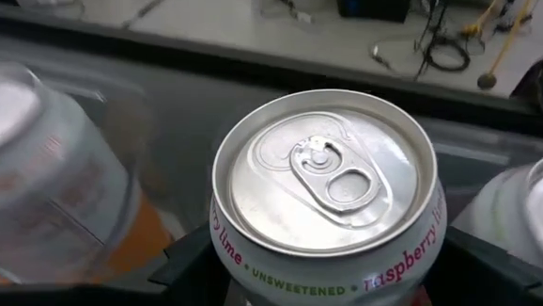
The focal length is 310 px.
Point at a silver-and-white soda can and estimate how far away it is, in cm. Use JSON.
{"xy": [328, 206], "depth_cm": 6.9}
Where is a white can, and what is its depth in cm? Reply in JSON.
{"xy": [71, 207], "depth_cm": 11.3}
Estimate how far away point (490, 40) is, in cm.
207.8
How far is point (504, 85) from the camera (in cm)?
177.7
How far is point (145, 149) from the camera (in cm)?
27.4
